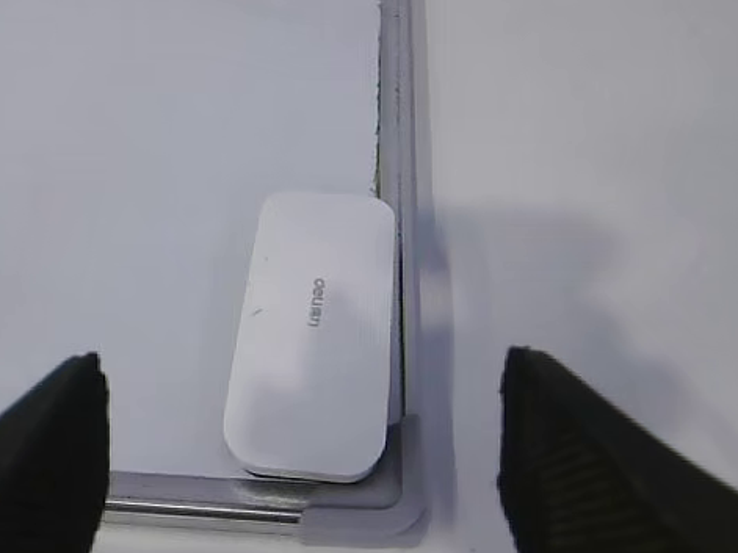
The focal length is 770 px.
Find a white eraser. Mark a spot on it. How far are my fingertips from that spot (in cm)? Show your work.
Where the fingertips would meet: pixel (301, 400), depth ≈ 12.1 cm
White eraser: pixel (314, 339), depth ≈ 30.4 cm
Forward = object depth - fingertip depth = 30.4 - 12.1 = 18.3 cm
Right of the fingertips ≈ 0.3 cm
Down from the fingertips ≈ 1.4 cm
Total distance = sqrt(forward^2 + right^2 + down^2) = sqrt(18.3^2 + 0.3^2 + 1.4^2) = 18.4 cm
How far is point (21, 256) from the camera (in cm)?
37.0
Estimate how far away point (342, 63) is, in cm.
45.0
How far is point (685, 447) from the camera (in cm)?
32.2
